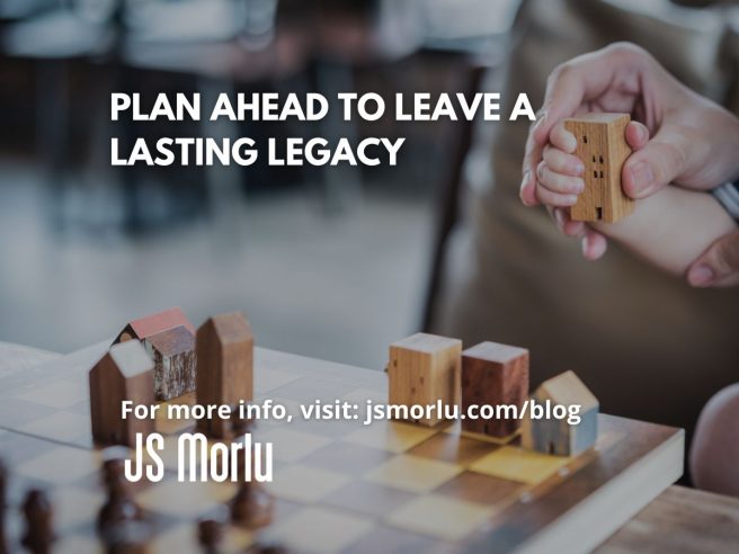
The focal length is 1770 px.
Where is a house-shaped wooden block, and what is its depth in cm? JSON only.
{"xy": [224, 366], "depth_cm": 90.3}
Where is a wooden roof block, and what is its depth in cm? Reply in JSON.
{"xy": [156, 324], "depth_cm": 95.9}
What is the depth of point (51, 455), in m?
0.873
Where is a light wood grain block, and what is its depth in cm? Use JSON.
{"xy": [601, 166], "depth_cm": 96.7}
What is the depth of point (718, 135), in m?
1.149
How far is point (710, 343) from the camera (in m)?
1.240
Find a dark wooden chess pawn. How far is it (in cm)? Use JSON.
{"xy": [116, 500], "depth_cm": 80.1}
